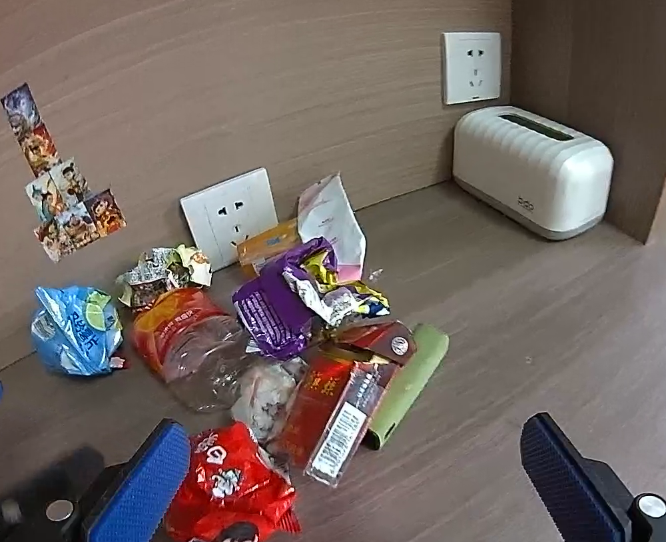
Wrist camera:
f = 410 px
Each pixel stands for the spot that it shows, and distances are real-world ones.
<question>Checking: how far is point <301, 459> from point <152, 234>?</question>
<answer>0.262m</answer>
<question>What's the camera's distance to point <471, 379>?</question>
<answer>0.259m</answer>
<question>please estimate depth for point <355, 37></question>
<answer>0.336m</answer>
